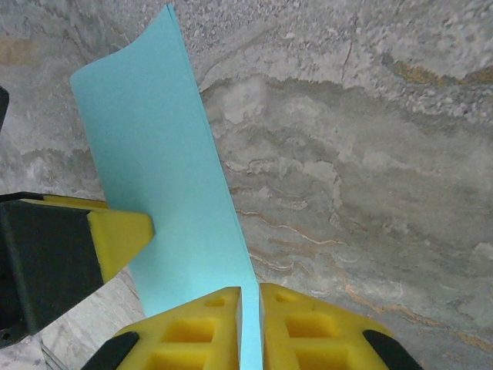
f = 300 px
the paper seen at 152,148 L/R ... left
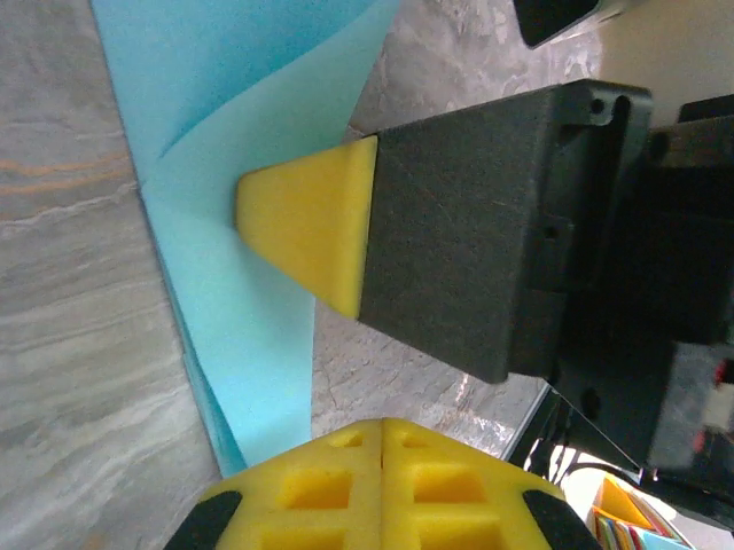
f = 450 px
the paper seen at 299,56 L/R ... left
